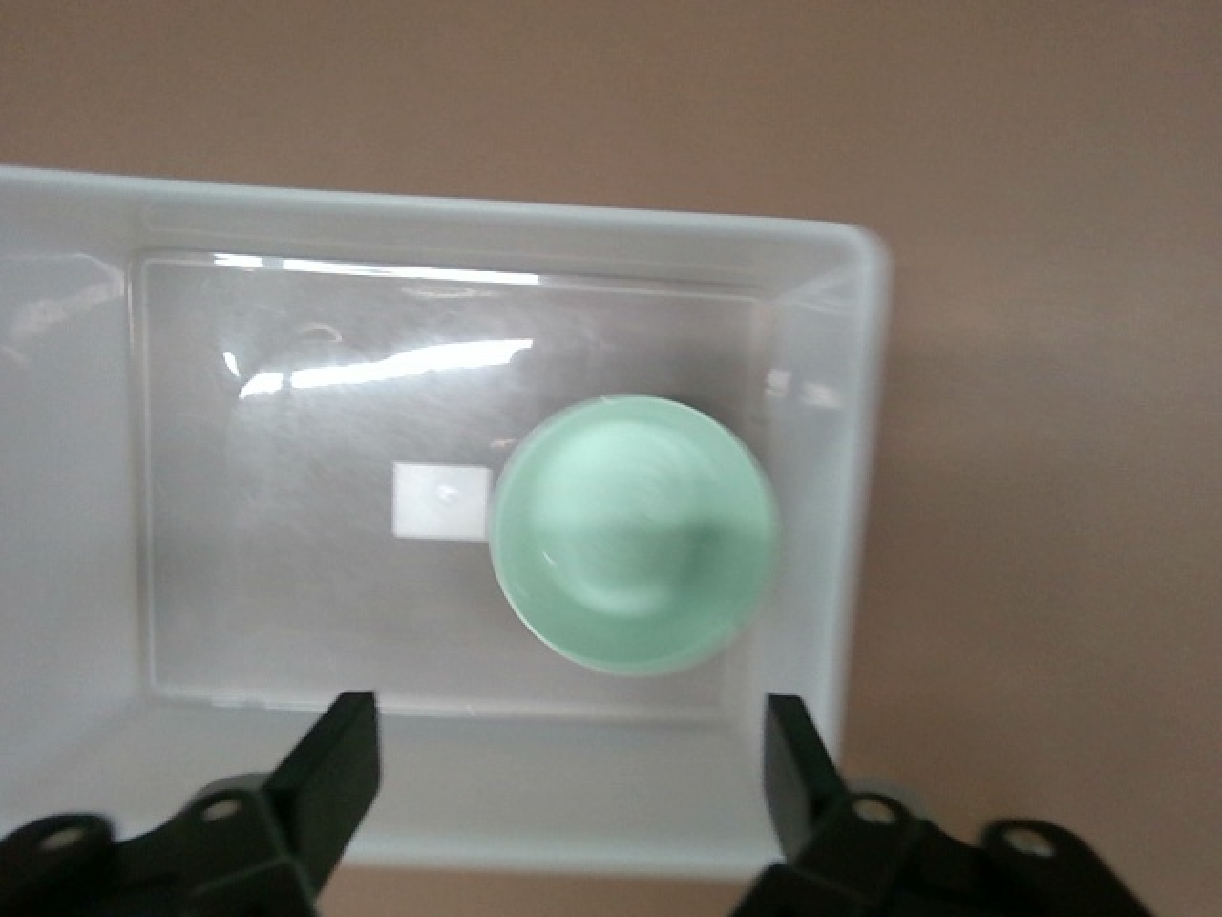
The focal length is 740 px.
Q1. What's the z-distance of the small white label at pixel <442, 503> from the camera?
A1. 35.6cm

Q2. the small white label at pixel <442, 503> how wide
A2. 4.6cm

